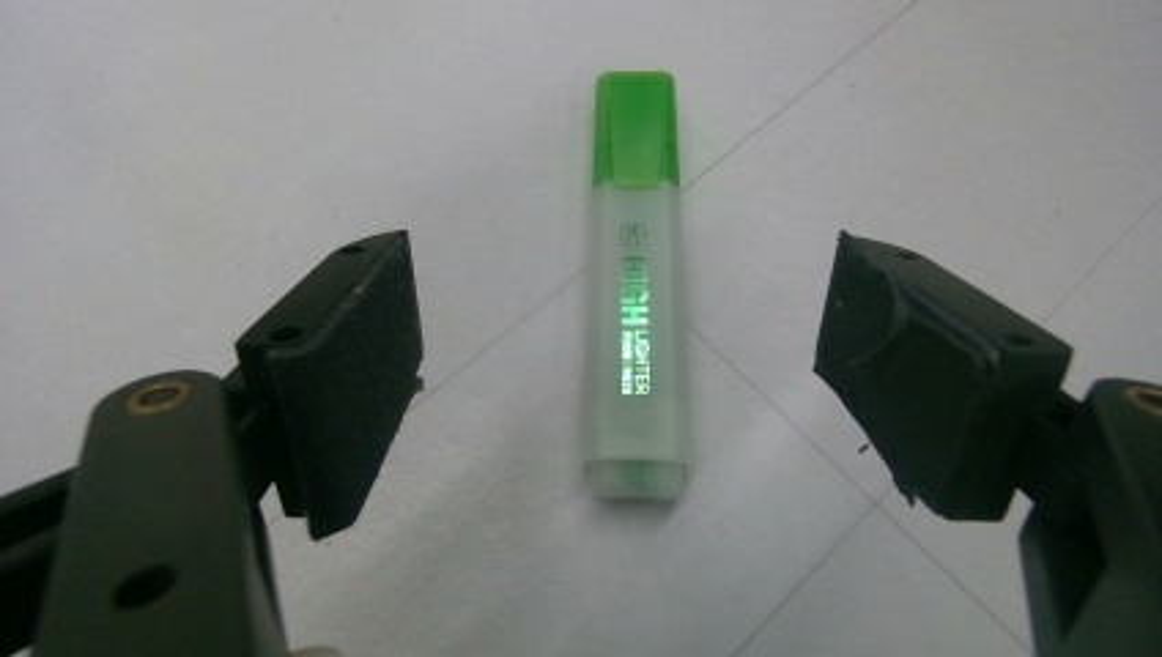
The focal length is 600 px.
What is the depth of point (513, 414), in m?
0.150
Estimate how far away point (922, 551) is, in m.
0.134
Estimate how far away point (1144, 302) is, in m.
0.153
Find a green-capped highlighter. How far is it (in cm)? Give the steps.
Pixel: (639, 395)
Edges: (590, 284), (681, 284)
Apparent size = 681 − 590 = 91 px
Real size ≈ 2.2 cm
Distance from the camera = focal length × real size ÷ apparent size = 600 × 2.2 ÷ 91 = 14.5 cm
